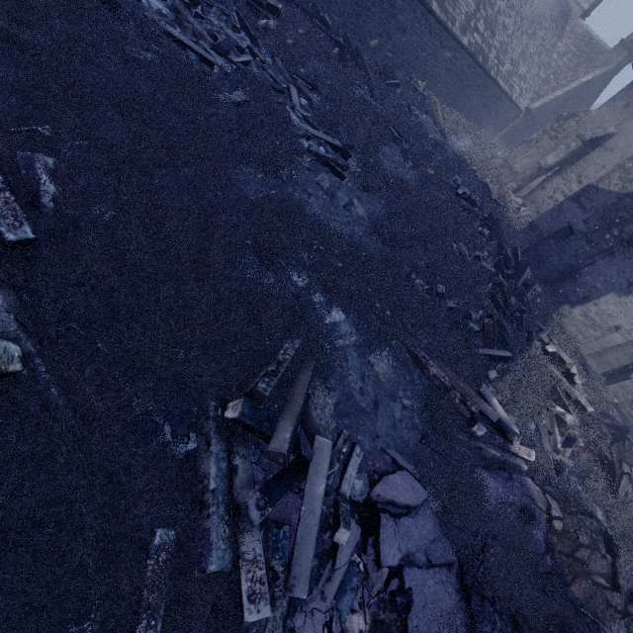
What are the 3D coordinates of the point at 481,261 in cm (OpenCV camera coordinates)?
(478, -159, 918)

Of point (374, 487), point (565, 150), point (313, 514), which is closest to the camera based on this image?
point (313, 514)

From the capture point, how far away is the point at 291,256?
455 centimetres

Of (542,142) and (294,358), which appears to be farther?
(542,142)

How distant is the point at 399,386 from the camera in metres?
4.93

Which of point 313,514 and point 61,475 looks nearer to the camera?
point 61,475

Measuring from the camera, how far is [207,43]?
6.39 meters

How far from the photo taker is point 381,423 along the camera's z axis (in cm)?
426

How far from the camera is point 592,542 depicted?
4668 mm

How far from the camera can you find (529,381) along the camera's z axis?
7125mm

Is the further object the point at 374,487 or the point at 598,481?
the point at 598,481

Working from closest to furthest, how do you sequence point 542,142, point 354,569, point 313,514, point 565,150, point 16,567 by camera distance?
point 16,567, point 313,514, point 354,569, point 565,150, point 542,142

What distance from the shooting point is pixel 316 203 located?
609 centimetres

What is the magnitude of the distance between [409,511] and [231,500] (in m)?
2.16

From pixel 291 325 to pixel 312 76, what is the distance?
8272 mm

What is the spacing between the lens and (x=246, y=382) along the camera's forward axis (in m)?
3.27

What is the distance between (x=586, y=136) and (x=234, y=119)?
59.2ft

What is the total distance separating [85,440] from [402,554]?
3259mm

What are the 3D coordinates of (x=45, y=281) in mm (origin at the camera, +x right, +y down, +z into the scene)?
(-2173, -281, 2533)

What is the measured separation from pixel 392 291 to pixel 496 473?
3266mm

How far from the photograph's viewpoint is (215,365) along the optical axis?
3.06 m

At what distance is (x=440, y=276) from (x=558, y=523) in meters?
4.66

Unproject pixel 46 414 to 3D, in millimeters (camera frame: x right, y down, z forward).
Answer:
(-1913, 698, 2246)
